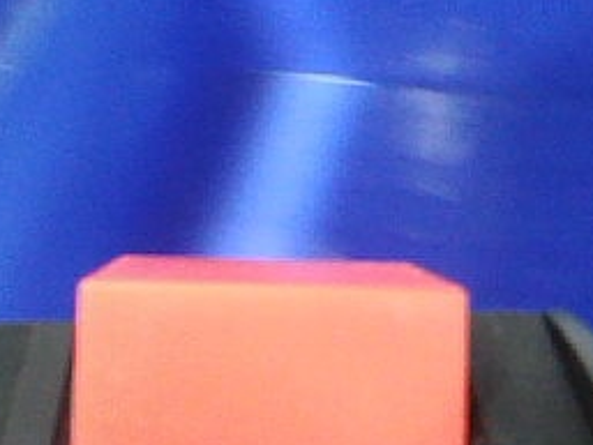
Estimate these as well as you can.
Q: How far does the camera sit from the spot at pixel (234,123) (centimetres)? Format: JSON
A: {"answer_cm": 67.0}
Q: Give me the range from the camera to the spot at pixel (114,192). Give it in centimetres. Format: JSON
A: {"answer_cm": 59.1}
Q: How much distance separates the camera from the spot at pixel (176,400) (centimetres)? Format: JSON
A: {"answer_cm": 10.4}
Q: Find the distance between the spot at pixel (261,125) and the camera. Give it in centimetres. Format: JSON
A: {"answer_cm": 66.7}
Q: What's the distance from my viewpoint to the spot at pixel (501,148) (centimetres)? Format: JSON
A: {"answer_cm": 63.5}
